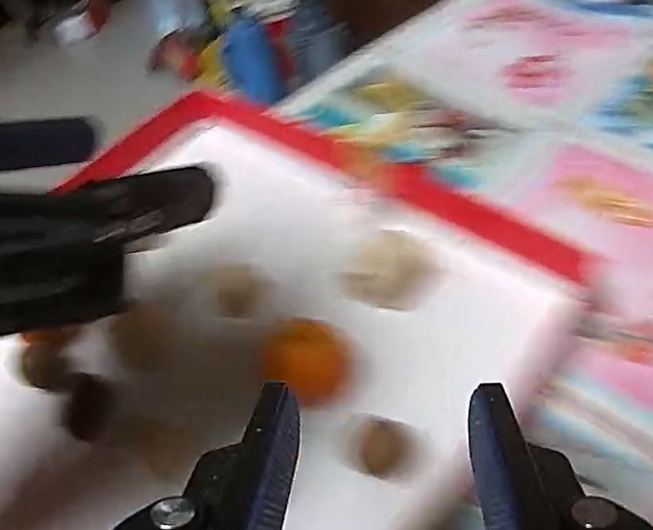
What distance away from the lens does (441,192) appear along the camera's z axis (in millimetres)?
256

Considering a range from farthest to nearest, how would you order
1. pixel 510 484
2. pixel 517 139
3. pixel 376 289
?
pixel 517 139 > pixel 376 289 > pixel 510 484

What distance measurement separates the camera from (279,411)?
109 mm

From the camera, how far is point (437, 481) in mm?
191

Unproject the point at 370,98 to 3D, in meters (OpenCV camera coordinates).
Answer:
(0.026, -0.103, 0.361)

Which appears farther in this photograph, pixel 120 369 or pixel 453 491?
pixel 120 369

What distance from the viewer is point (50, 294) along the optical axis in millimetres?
138

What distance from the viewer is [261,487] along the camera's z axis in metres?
0.09

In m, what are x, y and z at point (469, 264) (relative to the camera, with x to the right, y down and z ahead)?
(0.061, 0.000, 0.253)

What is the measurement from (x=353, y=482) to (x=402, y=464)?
0.02 meters

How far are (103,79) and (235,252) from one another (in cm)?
242.2

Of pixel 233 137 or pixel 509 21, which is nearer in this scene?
pixel 233 137

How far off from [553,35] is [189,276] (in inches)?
12.01

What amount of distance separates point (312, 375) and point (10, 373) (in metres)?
0.16

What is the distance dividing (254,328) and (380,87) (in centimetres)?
19.2

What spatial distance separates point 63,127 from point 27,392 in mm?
120

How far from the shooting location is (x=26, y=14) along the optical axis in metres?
3.08

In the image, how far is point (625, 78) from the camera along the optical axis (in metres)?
0.33

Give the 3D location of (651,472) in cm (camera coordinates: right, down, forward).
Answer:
(11.0, 7.3, 17.6)

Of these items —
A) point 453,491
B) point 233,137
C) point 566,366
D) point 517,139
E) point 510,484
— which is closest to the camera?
point 510,484

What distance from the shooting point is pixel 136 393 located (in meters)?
0.24

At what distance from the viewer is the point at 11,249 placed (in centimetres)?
12.6

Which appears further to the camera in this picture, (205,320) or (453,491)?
(205,320)
